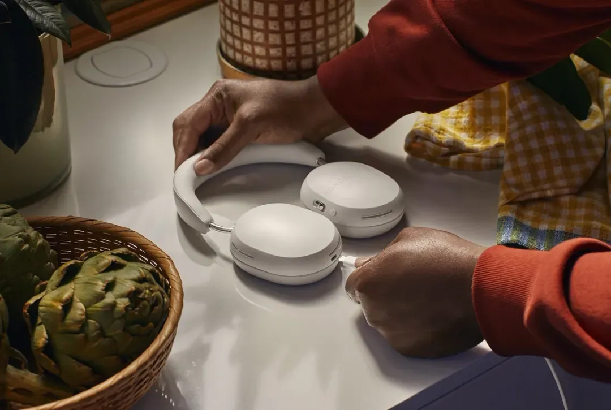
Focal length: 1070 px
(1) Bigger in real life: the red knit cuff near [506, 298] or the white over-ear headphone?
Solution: Going with the white over-ear headphone.
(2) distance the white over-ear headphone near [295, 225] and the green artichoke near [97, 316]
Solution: Estimated: 224 mm.
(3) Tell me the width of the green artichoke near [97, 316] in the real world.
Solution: Best guess: 105 mm.
